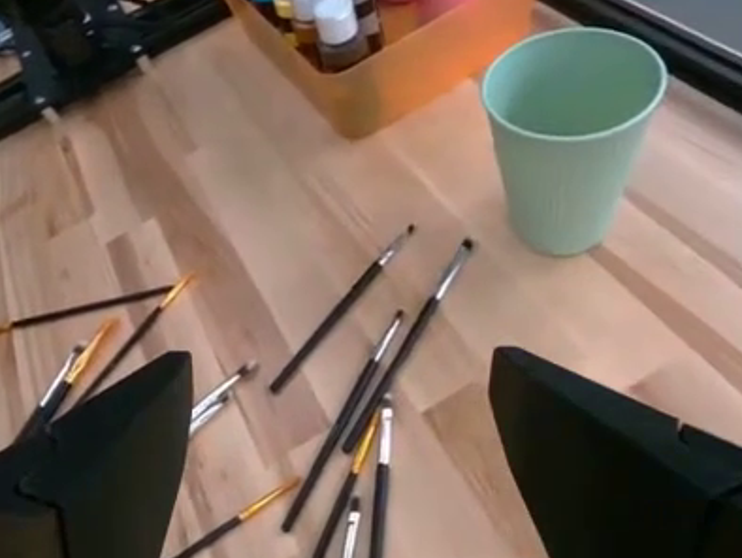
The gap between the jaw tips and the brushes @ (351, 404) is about 9.4 inches.
